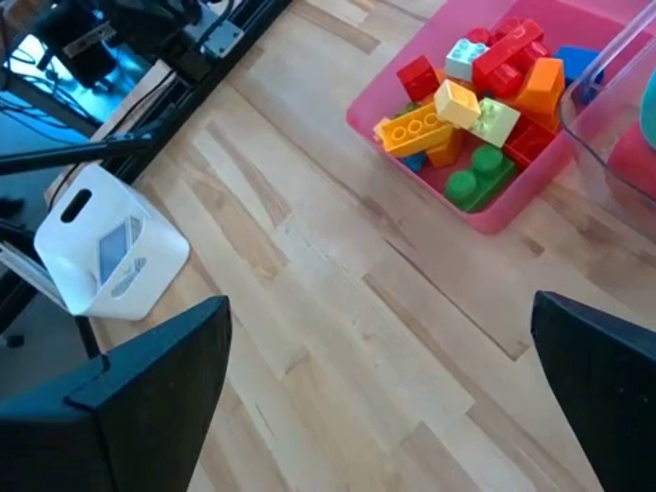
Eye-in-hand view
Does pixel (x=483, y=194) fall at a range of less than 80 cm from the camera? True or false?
true

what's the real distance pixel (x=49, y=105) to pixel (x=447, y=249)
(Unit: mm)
1633 mm

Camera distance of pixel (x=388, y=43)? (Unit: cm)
53.7 cm

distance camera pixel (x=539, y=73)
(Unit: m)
0.351 m

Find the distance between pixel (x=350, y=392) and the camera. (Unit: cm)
40.8 cm

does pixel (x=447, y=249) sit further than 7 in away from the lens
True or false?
true

